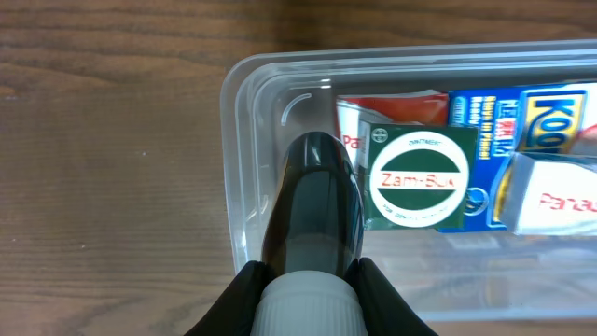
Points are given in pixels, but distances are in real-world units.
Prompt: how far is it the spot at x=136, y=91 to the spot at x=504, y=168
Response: They're about 26.7 centimetres apart.

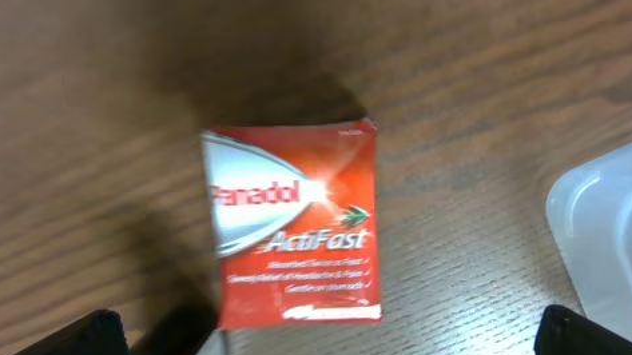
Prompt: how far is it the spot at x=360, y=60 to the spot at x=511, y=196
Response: They're about 9.5 centimetres apart.

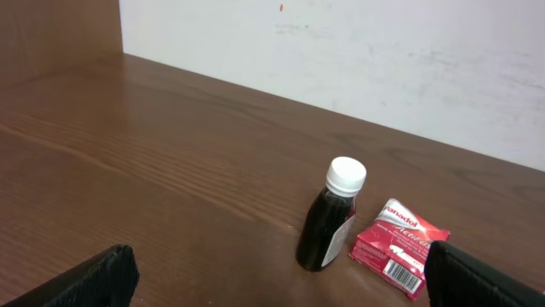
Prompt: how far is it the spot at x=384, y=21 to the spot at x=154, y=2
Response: They're about 44.9 centimetres apart.

